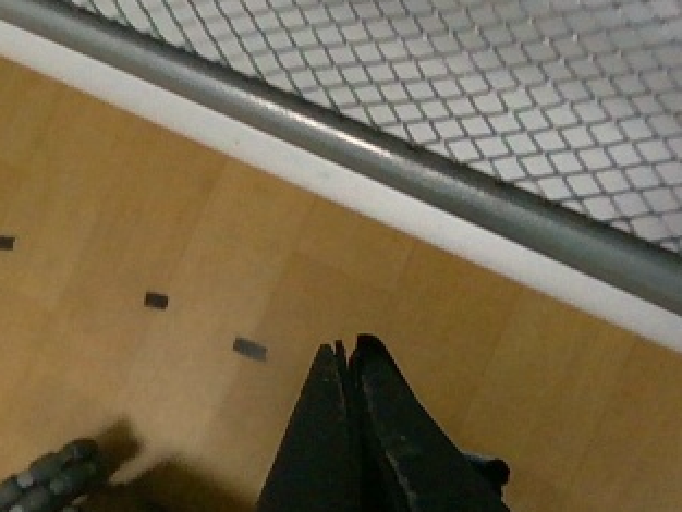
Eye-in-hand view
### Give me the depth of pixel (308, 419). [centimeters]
8.6 cm

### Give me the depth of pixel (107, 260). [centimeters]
99.9 cm

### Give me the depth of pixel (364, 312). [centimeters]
94.6 cm

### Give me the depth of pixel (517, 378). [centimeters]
91.9 cm

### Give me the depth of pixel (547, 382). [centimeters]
91.5 cm

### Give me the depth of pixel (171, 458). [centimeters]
98.3 cm

